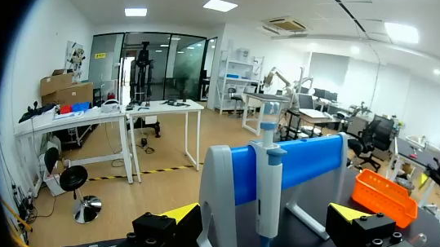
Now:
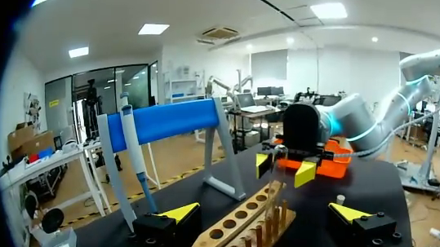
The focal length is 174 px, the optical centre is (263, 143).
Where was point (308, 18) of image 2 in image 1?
[379, 33]
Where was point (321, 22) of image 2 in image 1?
[390, 40]
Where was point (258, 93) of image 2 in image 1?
[314, 94]
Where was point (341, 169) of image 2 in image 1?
[406, 222]
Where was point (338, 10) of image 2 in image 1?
[411, 34]
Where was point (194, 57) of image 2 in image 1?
[256, 42]
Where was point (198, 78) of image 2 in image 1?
[256, 64]
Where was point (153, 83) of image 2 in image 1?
[208, 58]
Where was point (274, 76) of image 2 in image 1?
[331, 80]
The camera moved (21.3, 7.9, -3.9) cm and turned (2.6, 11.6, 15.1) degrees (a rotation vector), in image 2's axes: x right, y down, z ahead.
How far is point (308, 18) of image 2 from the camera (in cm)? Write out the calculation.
In image 1: (379, 33)
Lens distortion: too large to triangulate
Estimated depth: about 280.0 cm
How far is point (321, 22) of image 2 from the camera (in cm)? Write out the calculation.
In image 1: (390, 40)
Lens distortion: too large to triangulate
Estimated depth: about 292.1 cm
